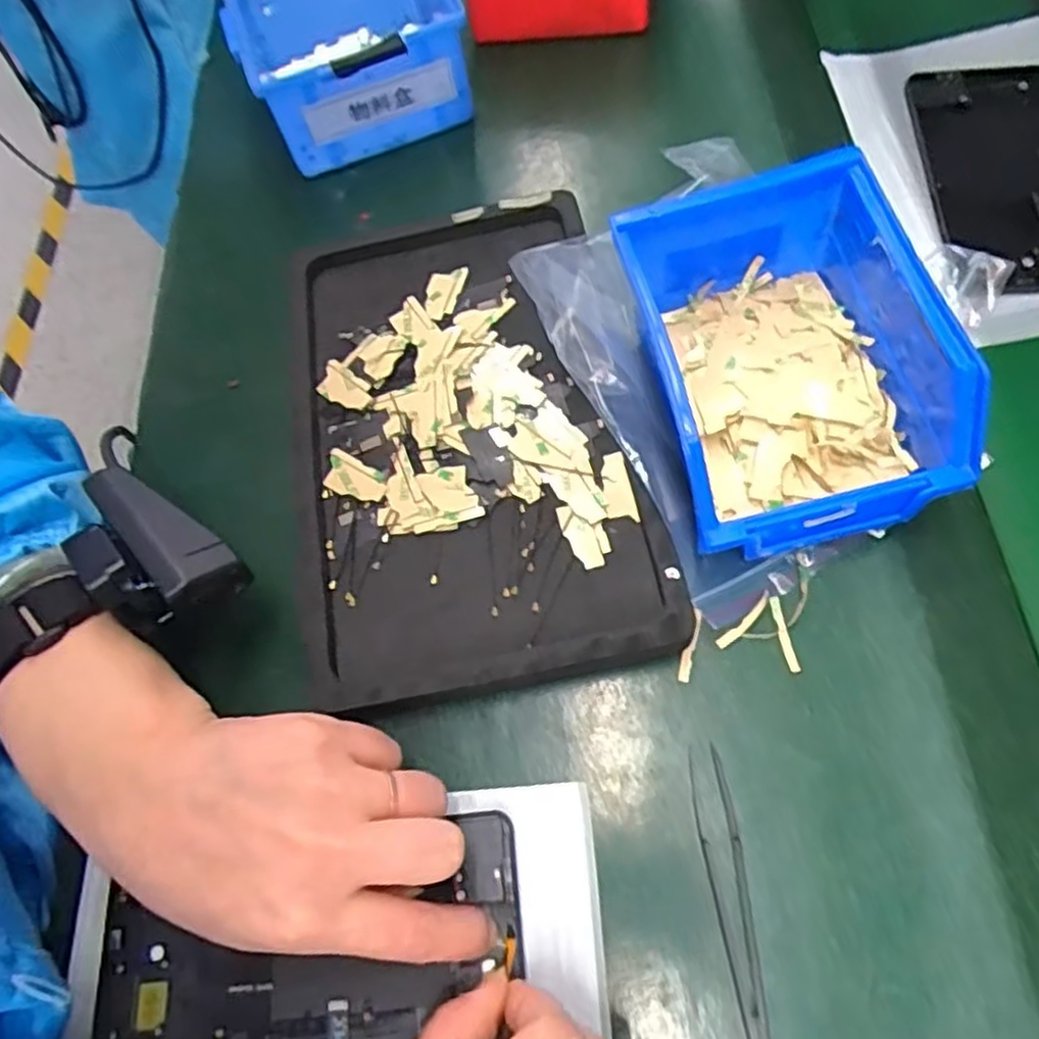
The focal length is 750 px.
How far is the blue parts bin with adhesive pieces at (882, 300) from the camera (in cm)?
31.1
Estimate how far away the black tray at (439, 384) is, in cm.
35.2
